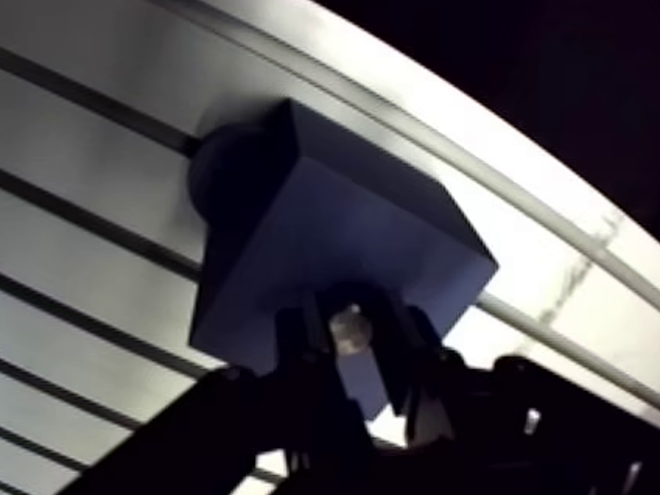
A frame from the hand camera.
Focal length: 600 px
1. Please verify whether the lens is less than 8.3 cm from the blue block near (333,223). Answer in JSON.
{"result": false}
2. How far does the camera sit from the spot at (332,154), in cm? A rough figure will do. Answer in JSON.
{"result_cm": 18}
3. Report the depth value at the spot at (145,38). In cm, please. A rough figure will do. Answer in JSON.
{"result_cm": 21}
